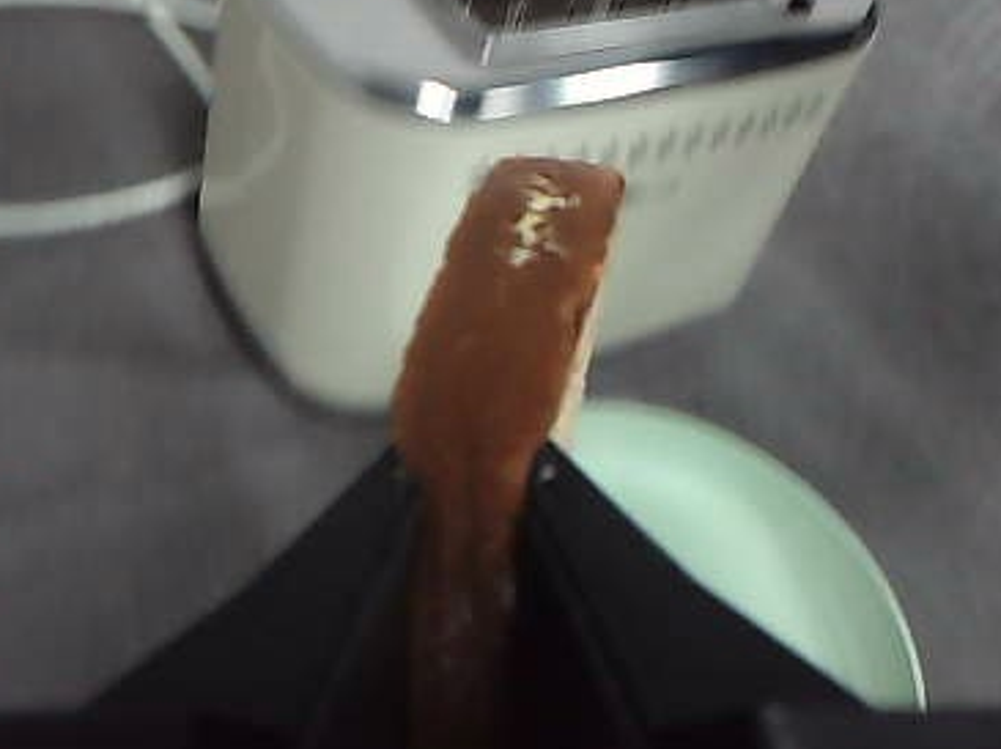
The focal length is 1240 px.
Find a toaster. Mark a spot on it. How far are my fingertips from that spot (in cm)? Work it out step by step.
Where the fingertips would meet: at (470, 472), depth ≈ 13.3 cm
Toaster: at (684, 53), depth ≈ 43.9 cm
Forward = object depth - fingertip depth = 43.9 - 13.3 = 30.6 cm
Right of the fingertips ≈ 7.5 cm
Down from the fingertips ≈ -8.6 cm
Total distance = sqrt(forward^2 + right^2 + down^2) = sqrt(30.6^2 + 7.5^2 + (-8.6)^2) = 32.7 cm
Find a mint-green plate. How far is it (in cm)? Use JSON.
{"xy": [744, 528], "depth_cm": 50.0}
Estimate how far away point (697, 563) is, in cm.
49.1
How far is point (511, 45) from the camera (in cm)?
42.1
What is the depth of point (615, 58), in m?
0.43
